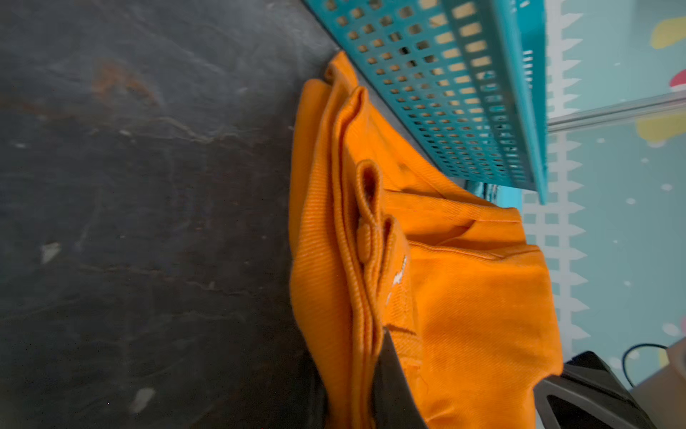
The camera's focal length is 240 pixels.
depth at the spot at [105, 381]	3.3 in.
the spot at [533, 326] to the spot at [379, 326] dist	7.3 in.
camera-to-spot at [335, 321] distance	2.8 in.
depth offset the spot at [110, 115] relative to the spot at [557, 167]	-24.6 in.
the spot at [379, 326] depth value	2.8 in.
